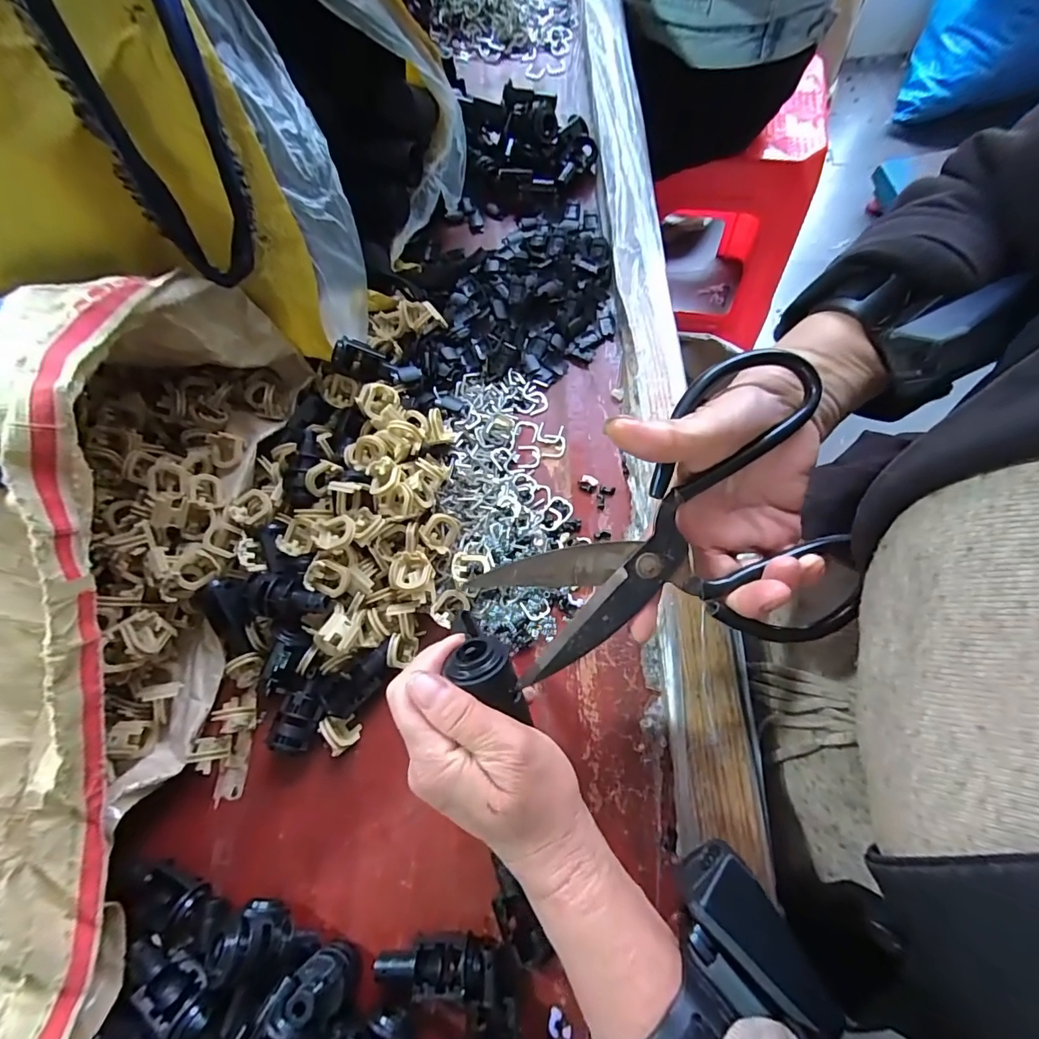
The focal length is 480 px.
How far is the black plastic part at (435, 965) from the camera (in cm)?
25.7
